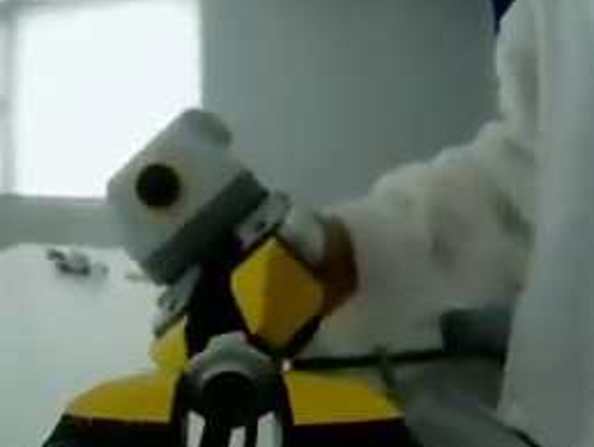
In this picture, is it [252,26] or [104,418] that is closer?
[104,418]

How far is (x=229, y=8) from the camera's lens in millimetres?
2254

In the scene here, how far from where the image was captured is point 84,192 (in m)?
2.352

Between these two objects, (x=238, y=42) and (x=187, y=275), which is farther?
(x=238, y=42)

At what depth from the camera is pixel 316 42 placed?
231.5 centimetres

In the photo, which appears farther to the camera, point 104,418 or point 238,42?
point 238,42

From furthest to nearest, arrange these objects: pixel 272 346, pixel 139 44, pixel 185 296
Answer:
pixel 139 44 > pixel 185 296 > pixel 272 346

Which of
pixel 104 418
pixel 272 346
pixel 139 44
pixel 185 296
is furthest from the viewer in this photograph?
pixel 139 44

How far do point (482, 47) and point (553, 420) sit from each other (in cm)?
252.3

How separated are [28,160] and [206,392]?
2626mm

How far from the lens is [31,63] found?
7.278ft

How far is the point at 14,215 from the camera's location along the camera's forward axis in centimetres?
233.7

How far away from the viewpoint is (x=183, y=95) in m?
2.318

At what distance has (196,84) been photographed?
91.01 inches

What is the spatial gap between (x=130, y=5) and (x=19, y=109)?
828 mm

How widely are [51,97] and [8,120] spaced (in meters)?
0.297

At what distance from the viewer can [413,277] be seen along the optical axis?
1.113 feet

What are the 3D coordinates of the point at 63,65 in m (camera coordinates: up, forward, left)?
(0.810, 2.239, 1.217)

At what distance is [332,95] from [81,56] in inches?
52.03

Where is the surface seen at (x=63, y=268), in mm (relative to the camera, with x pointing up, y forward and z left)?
(-173, 1525, 787)

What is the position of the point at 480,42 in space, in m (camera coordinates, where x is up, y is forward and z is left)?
(0.929, 2.371, -1.017)

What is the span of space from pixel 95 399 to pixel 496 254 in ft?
1.046

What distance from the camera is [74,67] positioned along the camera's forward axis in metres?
2.247
